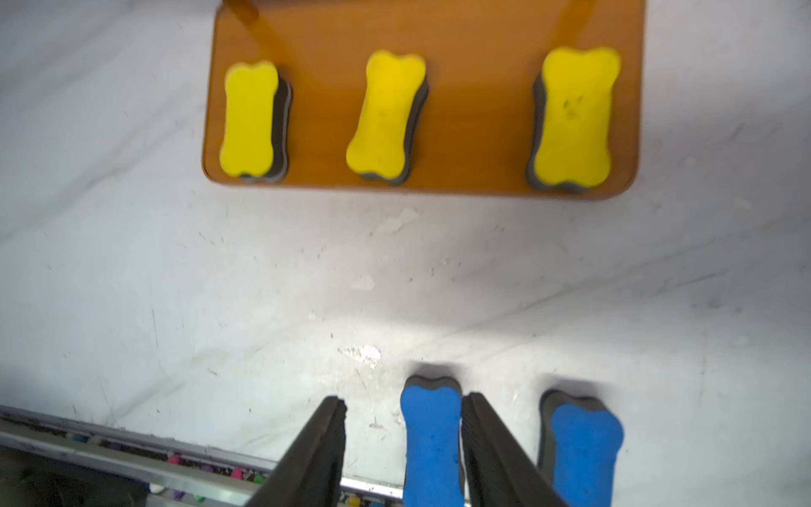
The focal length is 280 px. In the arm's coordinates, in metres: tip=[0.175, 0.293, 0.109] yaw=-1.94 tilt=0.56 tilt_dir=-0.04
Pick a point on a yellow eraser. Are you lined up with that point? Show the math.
Yellow eraser: at (378, 152)
Where the gripper would land: (431, 337)
Gap right in the image: about -0.029 m
Gap up in the image: about 0.110 m
Image right, in the arm's axes = (cos(yaw), sin(yaw)) = (cos(-1.94), sin(-1.94)) = (-0.361, -0.933)
Image up, in the arm's axes = (-sin(yaw), cos(yaw)) = (0.933, -0.361)
Move = gap right * image right + gap up * image up = -0.029 * (-0.361, -0.933) + 0.110 * (0.933, -0.361) = (0.113, -0.013) m
Goal = tip + move = (0.175, 0.293) + (0.113, -0.013) = (0.288, 0.280) m
Distance to move = sqrt(0.113^2 + (-0.013)^2) = 0.114 m
Lined up (within 0.02 m)? 0.114 >= 0.02, so no
